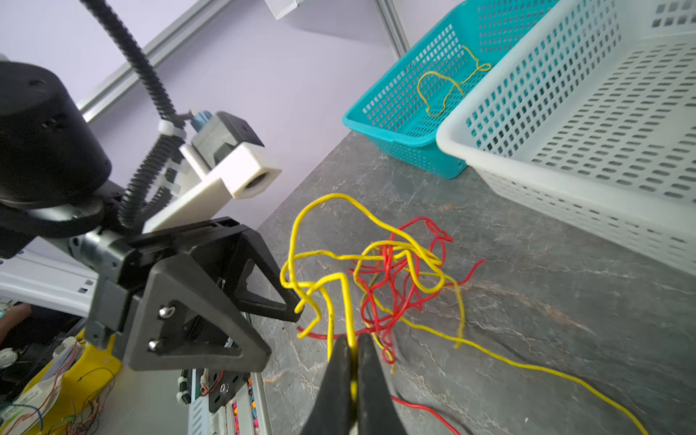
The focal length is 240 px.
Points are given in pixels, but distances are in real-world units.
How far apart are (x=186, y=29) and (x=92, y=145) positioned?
0.477 metres

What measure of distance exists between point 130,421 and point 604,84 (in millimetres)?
901

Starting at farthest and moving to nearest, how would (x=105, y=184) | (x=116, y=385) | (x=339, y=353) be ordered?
1. (x=116, y=385)
2. (x=105, y=184)
3. (x=339, y=353)

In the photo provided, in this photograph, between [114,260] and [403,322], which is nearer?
[114,260]

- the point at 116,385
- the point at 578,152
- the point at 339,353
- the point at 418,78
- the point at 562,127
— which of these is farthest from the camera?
the point at 116,385

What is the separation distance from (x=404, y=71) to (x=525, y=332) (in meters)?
0.459

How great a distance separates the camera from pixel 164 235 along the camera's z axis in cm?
16.0

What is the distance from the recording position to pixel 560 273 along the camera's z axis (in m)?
0.225

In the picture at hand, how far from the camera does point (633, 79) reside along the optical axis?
0.956 ft

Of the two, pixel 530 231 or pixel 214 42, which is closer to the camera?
pixel 530 231

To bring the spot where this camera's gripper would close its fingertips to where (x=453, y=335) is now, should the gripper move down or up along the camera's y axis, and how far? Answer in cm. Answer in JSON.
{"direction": "down", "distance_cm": 6.8}

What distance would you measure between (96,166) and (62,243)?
55 millimetres

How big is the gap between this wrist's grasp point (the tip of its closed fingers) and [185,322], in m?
0.122

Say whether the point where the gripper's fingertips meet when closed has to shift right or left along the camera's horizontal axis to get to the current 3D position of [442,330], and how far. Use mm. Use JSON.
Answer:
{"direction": "right", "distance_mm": 94}

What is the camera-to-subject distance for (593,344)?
0.187 metres

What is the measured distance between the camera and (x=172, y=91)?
0.524 metres

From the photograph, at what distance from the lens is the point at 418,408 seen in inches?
8.81

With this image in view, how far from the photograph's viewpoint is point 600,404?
168mm

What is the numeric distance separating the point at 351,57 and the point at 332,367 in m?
0.756

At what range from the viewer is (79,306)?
0.310 meters

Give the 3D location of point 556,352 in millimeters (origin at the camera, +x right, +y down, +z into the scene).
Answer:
(164, 108, 195)

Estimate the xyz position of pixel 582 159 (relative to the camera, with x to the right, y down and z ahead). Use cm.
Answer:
(25.2, -5.0, 26.6)

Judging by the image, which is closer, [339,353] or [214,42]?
[339,353]

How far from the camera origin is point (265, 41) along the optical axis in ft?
1.889

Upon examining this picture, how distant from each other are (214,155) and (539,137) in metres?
0.362

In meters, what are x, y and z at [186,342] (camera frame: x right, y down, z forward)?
(-0.106, 0.080, 0.156)

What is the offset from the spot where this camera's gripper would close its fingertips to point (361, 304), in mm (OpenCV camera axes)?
(14, 68, 229)
